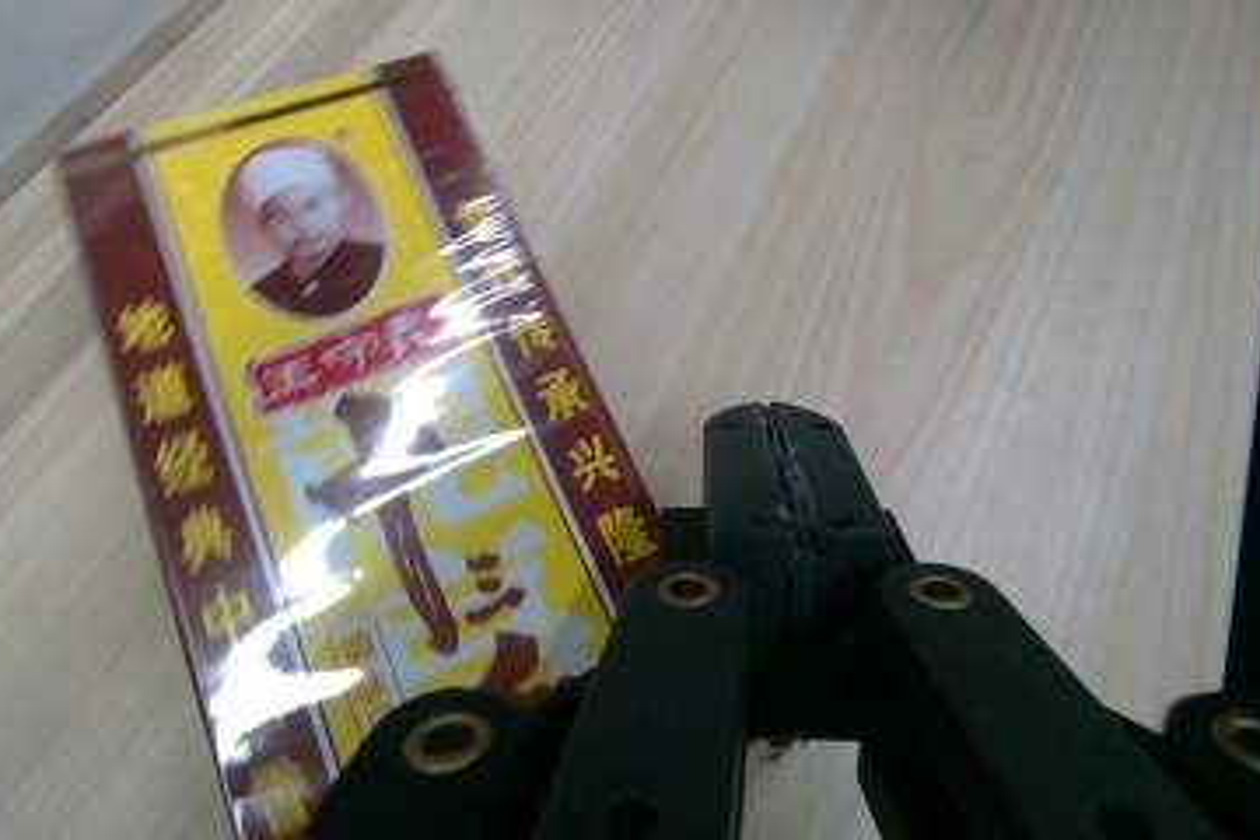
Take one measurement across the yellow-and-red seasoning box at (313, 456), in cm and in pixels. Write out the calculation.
Physical size ~ 5.8 cm
Endpoints: (147, 503), (592, 379)
Size in pixels = sqrt((592 - 147)**2 + (503 - 379)**2) = 462 px
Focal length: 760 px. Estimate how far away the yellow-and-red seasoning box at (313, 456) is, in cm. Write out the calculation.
Depth = focal length * physical size / size in pixels = 760 * 5.8 / 462 = 9.5 cm
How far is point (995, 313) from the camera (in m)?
0.150
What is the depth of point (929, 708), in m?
0.060
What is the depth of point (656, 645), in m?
0.064
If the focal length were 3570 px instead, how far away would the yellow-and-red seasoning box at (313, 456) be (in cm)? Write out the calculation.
Depth = focal length * physical size / size in pixels = 3570 * 5.8 / 462 = 44.8 cm
